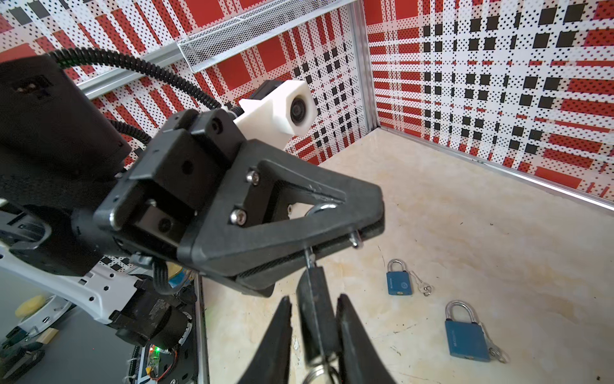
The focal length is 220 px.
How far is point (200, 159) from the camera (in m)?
0.10
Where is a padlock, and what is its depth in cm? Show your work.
Pixel: (468, 346)
Endpoints: (447, 336), (482, 328)
Apparent size = sqrt((482 - 447)^2 + (336 - 328)^2) = 36 px
Real size: about 4.7 cm
Depth = focal length * real size / apparent size = 220 * 4.7 / 36 = 28.7 cm
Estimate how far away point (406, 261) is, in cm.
41.0
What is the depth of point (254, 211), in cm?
10.5
